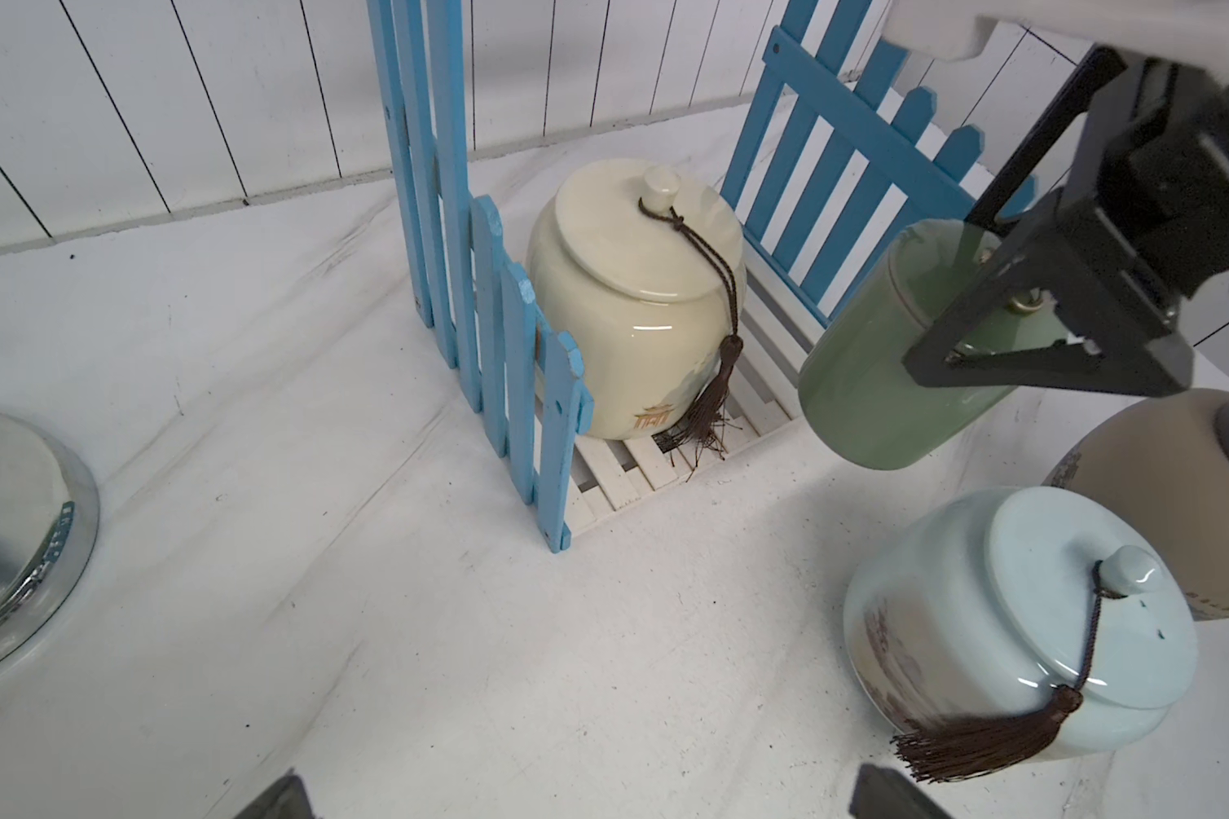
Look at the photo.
To grasp the pale-blue canister located at (1010, 611), the gripper must open about 96 mm.
In this image, the depth of the tan canister located at (1187, 499) is roughly 284 mm.
The real-world distance between the pale-blue canister located at (1010, 611) and the green canister located at (865, 390) is approximately 106 mm.
